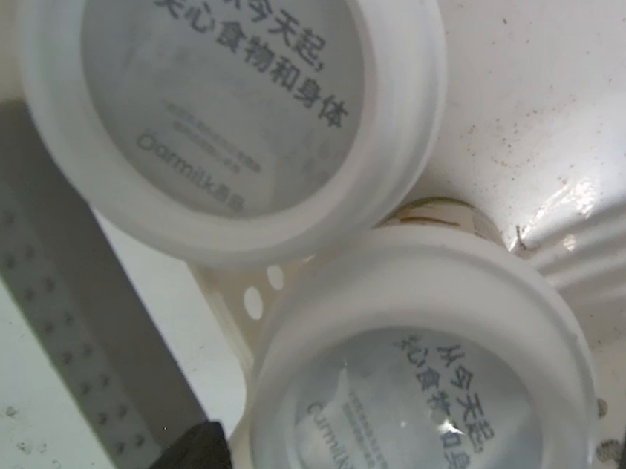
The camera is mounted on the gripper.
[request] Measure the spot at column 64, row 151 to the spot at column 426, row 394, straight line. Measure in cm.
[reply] About 7.7 centimeters.
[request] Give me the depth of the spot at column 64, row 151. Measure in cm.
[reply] Roughly 9.6 centimeters from the viewpoint.
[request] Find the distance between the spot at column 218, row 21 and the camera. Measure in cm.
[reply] About 8.8 centimeters from the camera.
